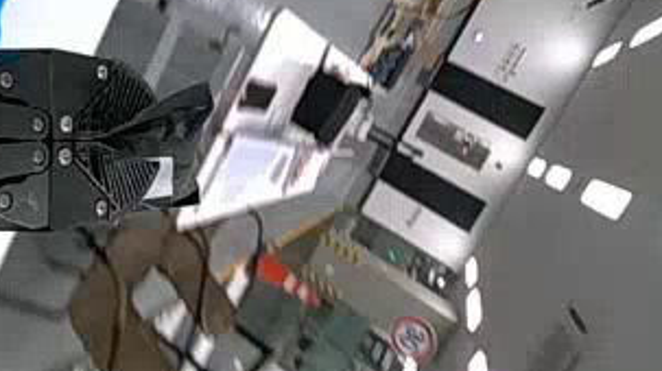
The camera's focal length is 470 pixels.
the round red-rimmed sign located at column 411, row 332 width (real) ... 415 millimeters.
